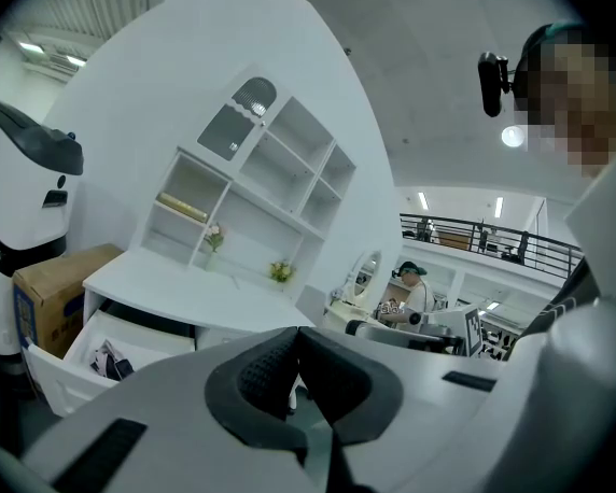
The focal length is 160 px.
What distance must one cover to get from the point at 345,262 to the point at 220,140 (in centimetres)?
155.2

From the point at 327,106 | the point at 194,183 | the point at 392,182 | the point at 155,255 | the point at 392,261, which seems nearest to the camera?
the point at 155,255

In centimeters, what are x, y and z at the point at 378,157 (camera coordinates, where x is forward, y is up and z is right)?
(183.0, 111.5, 89.4)

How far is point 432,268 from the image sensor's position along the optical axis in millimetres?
4507

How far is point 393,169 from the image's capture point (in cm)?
522.1

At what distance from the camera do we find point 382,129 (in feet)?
14.221

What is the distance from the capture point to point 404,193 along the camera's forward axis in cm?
542.5

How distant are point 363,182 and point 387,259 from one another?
49.96 inches

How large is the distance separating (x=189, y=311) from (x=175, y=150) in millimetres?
701

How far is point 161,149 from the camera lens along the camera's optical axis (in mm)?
580

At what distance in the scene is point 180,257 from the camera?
0.827 m

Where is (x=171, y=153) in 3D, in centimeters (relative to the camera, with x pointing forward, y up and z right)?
(53.8, 43.1, -61.0)

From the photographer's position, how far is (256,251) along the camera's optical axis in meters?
1.157

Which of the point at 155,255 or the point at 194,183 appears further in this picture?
the point at 194,183

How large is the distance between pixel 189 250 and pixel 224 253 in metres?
0.231

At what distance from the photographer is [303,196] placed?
1.014m

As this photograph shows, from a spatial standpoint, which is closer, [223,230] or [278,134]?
[223,230]

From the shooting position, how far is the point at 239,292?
87.3cm

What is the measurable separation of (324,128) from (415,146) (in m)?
5.365

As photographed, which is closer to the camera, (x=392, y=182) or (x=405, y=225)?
(x=392, y=182)

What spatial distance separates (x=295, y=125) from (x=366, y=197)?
111.1 cm

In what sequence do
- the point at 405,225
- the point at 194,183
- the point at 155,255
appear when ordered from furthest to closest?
1. the point at 405,225
2. the point at 194,183
3. the point at 155,255

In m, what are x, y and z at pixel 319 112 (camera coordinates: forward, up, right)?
(1.213, 1.192, 0.115)
